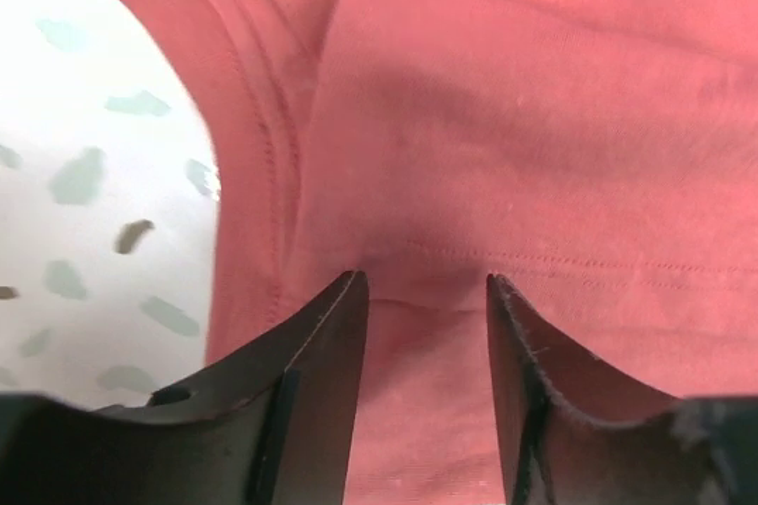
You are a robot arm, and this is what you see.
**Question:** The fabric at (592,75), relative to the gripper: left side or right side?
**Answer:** Right.

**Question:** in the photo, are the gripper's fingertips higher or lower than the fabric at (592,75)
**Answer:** Lower.

